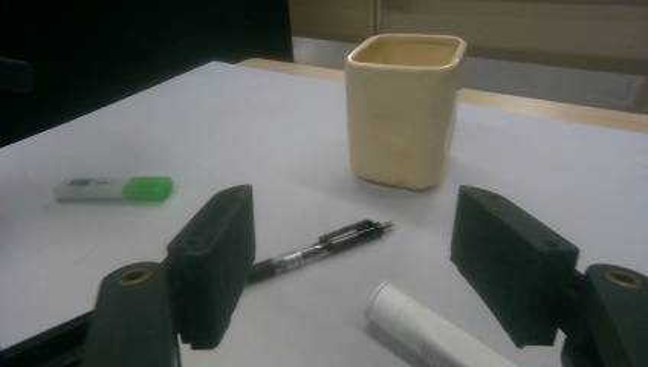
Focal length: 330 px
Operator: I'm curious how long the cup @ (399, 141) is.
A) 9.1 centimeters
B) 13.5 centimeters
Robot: B
